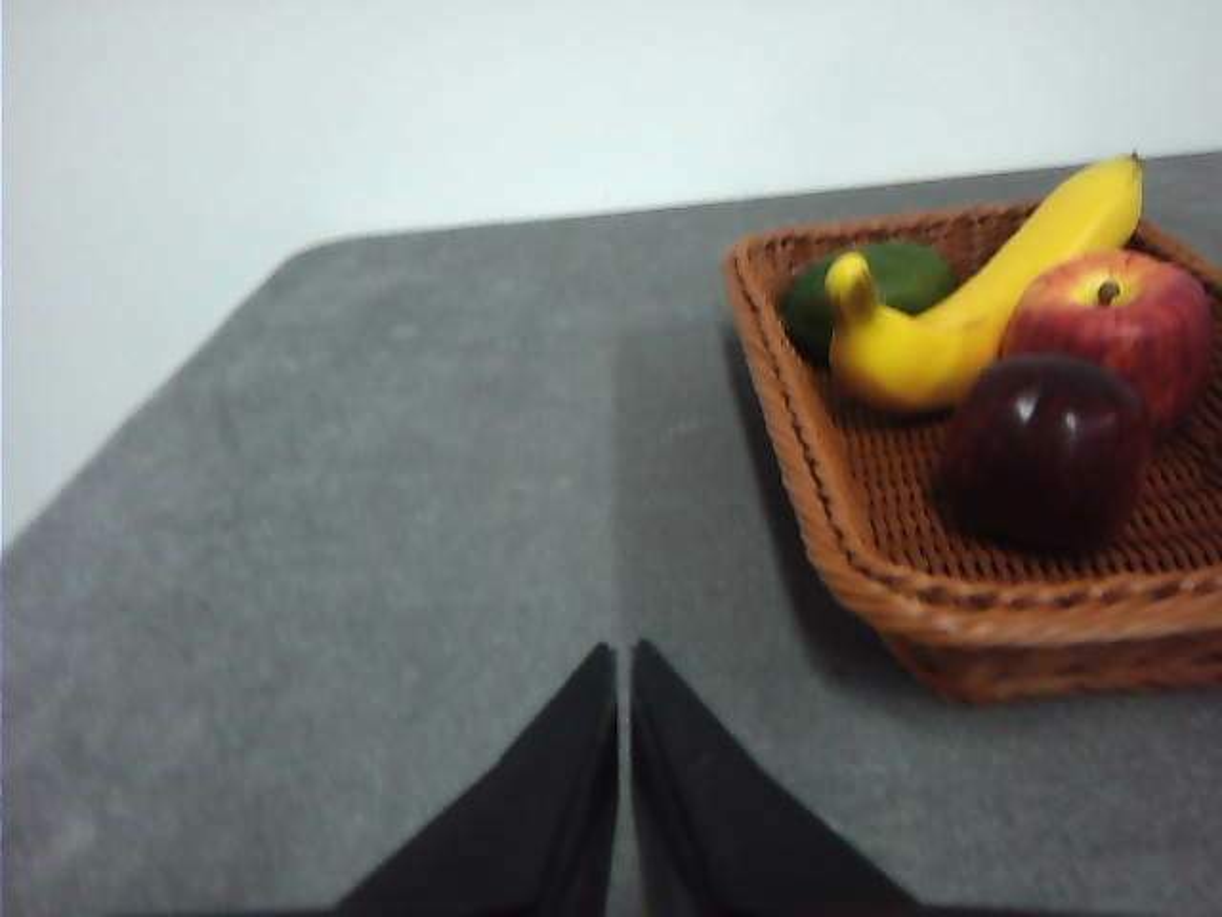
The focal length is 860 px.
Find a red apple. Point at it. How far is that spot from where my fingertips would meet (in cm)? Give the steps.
Where the fingertips would meet: at (632, 668), depth ~ 12.3 cm
Red apple: at (1051, 440), depth ~ 26.2 cm
Forward = object depth - fingertip depth = 26.2 - 12.3 = 13.9 cm
Right of the fingertips ~ 12.7 cm
Down from the fingertips ~ -3.6 cm
Distance = sqrt(forward**2 + right**2 + down**2) = sqrt(13.9**2 + 12.7**2 + (-3.6)**2) = 19.2 cm
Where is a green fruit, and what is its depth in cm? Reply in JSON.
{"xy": [913, 277], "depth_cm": 39.2}
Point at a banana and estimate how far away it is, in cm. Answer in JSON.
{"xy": [909, 363], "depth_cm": 33.4}
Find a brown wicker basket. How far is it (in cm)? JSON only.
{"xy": [995, 625], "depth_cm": 20.5}
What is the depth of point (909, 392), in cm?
34.1
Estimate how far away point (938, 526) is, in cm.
31.3
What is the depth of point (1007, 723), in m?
0.25
